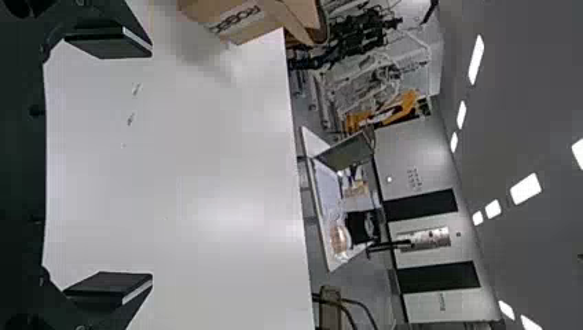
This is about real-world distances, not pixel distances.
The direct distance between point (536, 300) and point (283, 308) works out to 679.0 cm.
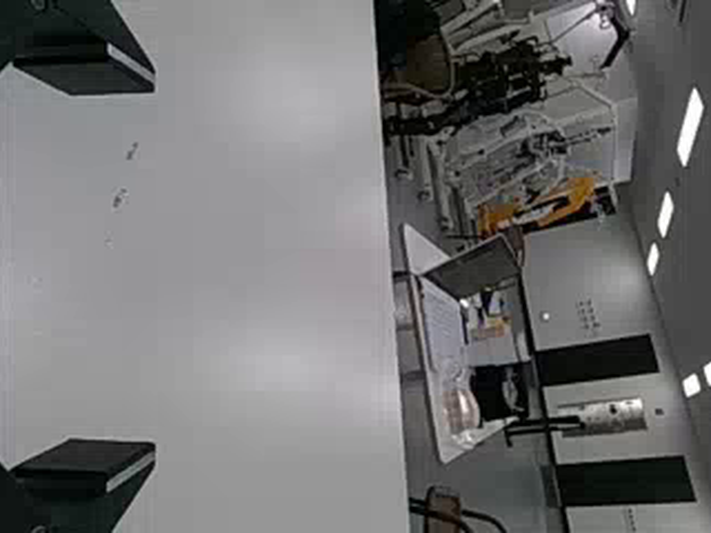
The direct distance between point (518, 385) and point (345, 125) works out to 117.6 cm.
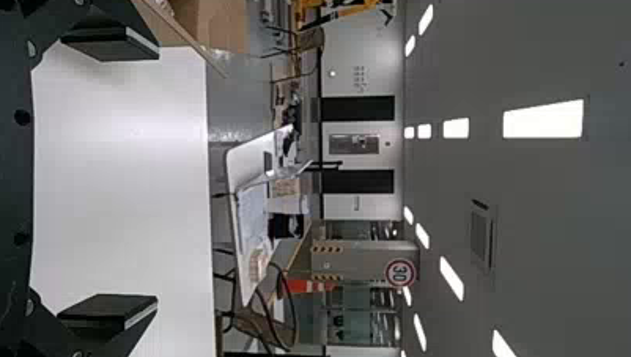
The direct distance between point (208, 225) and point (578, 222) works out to 272.8 cm.
